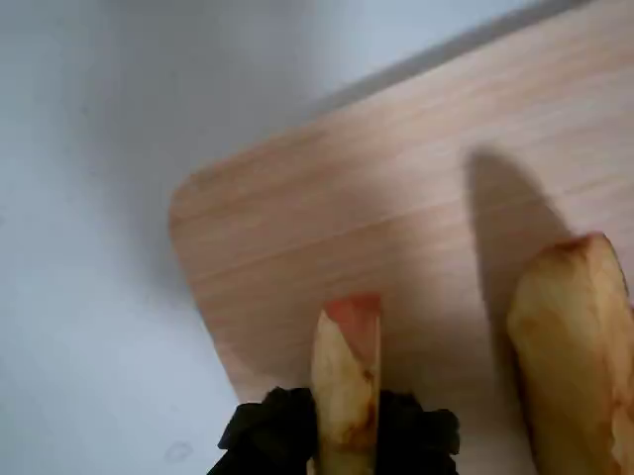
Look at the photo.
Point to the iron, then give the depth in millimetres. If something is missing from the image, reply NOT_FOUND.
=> NOT_FOUND
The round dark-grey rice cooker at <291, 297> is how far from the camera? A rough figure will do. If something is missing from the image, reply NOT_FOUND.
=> NOT_FOUND
